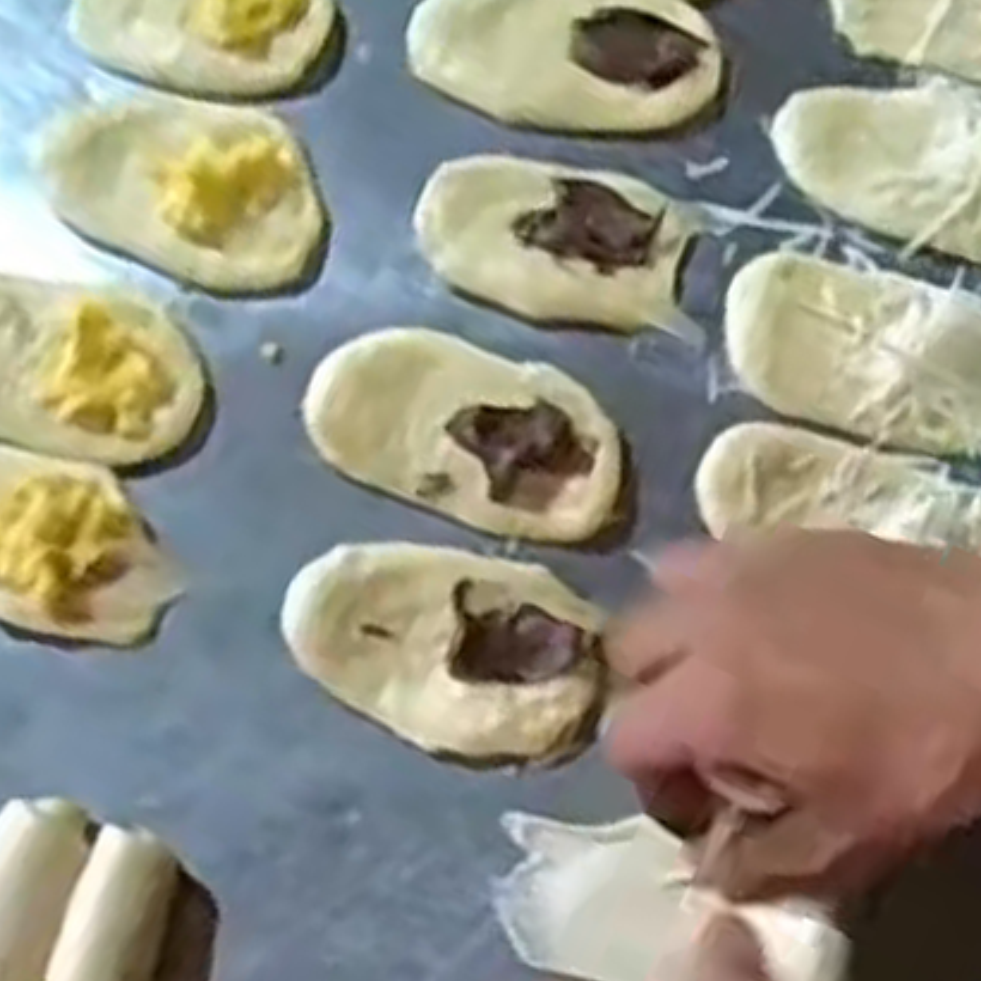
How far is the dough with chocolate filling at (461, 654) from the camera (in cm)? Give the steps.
Edge pixels: (280, 621), (604, 687)
Physical span ≈ 10.0 cm
Apparent span = √((604 - 280)² + (687 - 621)²) = 331 px
Focal length ≈ 1800 px
Depth = focal length · physical span / apparent span = 1800 · 10.0 / 331 = 54.4 cm
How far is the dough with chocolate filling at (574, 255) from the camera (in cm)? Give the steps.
Edge pixels: (413, 220), (688, 263)
Physical span ≈ 8.8 cm
Apparent span = √((688 - 413)² + (263 - 220)²) = 278 px
Depth = focal length · physical span / apparent span = 1800 · 8.8 / 278 = 57.0 cm
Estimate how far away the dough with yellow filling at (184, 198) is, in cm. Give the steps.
Edge pixels: (42, 180), (327, 216)
Physical span ≈ 9.1 cm
Apparent span = √((327 - 42)² + (216 - 180)²) = 287 px
Depth = focal length · physical span / apparent span = 1800 · 9.1 / 287 = 57.1 cm
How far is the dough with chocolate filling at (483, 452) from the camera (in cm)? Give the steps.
Edge pixels: (307, 385), (628, 484)
Physical span ≈ 10.3 cm
Apparent span = √((628 - 307)² + (484 - 385)²) = 336 px
Depth = focal length · physical span / apparent span = 1800 · 10.3 / 336 = 55.2 cm
